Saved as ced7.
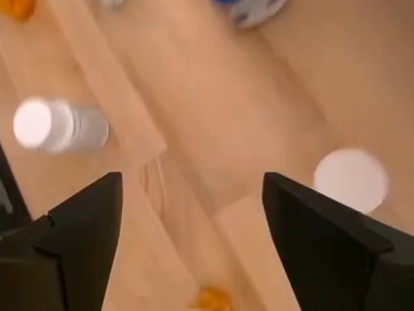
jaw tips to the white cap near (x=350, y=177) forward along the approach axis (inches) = 4.0
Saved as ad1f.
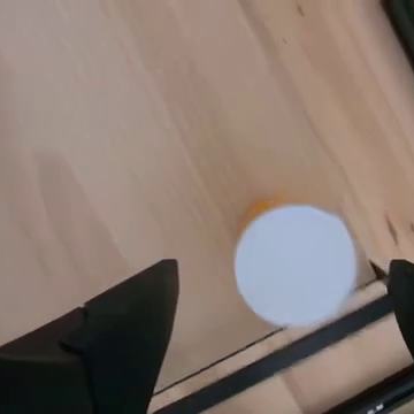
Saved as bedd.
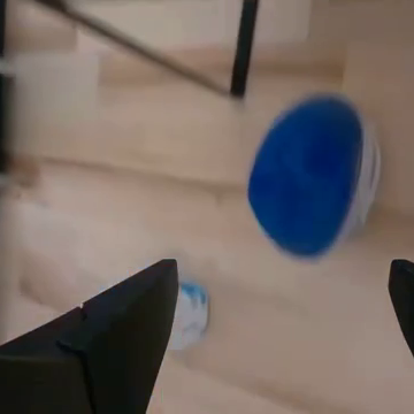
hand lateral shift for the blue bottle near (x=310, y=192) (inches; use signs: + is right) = +0.4
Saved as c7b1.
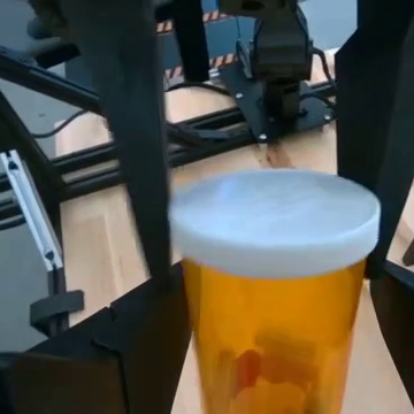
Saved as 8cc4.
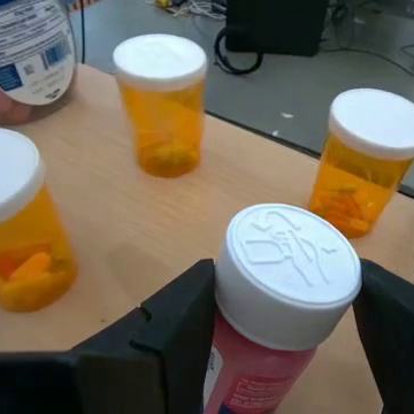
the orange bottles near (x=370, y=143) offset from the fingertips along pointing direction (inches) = 2.4
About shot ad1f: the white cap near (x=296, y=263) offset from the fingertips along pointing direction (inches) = 1.1
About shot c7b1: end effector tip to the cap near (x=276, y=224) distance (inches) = 1.6
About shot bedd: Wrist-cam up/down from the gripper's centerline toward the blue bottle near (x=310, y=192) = up
